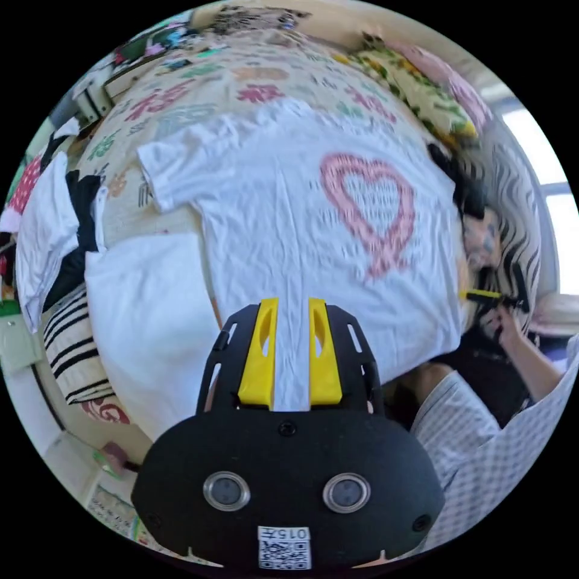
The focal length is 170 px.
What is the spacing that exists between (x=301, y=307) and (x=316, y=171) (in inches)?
11.77

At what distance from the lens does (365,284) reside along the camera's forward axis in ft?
1.193

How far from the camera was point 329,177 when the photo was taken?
320 millimetres

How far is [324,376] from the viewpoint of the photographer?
2.72 inches

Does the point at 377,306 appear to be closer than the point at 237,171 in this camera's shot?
No

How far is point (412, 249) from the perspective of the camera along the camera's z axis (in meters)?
0.390

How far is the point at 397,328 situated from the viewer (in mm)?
392

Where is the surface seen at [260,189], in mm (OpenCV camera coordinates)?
(-62, -206, 289)

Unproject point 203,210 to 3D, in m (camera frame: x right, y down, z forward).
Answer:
(-0.164, -0.160, 0.267)

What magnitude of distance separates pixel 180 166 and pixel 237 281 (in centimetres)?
28.5

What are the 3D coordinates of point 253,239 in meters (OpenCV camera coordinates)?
(-0.071, -0.104, 0.294)

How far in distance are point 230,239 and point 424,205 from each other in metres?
0.590

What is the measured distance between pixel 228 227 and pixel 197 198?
0.298ft

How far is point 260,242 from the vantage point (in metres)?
0.298

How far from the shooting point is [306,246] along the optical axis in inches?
12.59

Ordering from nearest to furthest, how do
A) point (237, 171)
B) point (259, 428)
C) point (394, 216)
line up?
point (259, 428)
point (237, 171)
point (394, 216)

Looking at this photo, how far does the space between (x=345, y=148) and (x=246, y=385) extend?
522mm

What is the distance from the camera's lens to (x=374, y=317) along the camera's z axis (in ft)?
1.234

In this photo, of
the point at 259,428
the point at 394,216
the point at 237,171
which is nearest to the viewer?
the point at 259,428

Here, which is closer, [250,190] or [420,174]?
[250,190]

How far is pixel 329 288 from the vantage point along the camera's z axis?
1.127ft

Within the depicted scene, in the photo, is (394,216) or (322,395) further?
(394,216)

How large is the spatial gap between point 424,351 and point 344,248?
1.395ft
